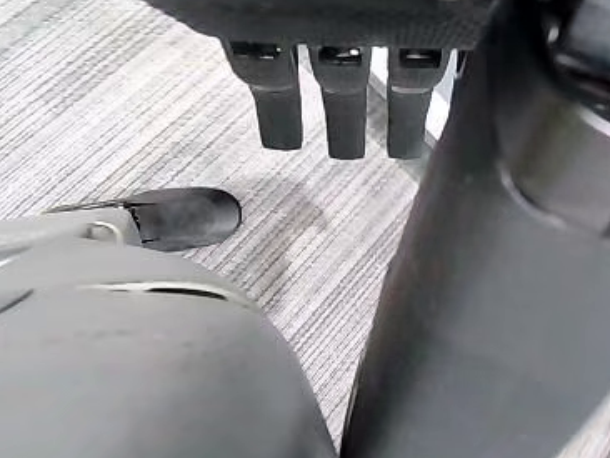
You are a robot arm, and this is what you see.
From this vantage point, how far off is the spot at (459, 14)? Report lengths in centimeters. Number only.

6.3

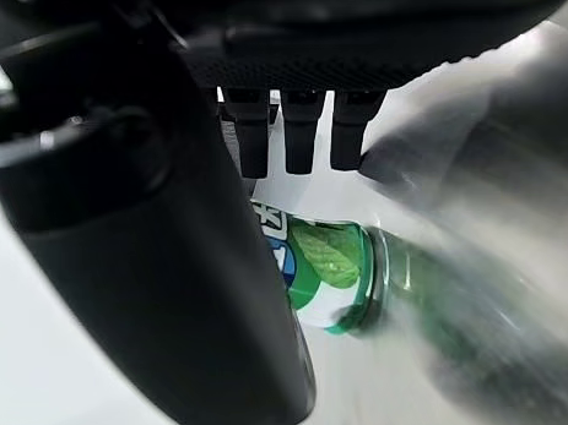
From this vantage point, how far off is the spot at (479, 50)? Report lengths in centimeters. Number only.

6.1

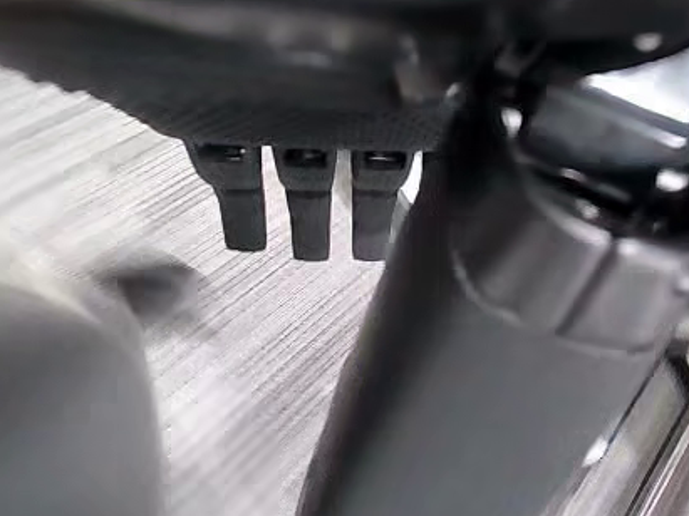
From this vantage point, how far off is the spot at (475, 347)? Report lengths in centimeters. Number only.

6.8

